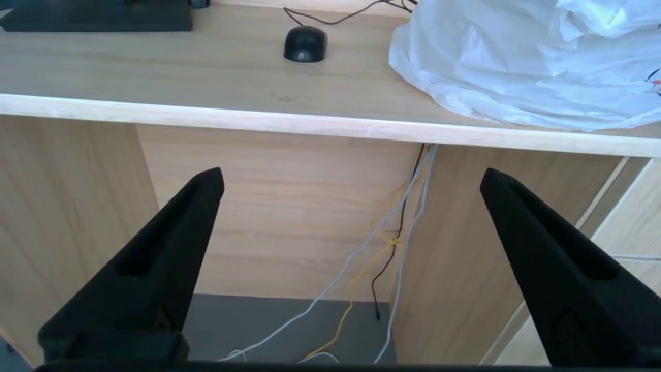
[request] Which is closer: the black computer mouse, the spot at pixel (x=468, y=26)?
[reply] the spot at pixel (x=468, y=26)
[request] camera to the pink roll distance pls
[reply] I can't spot any pink roll.
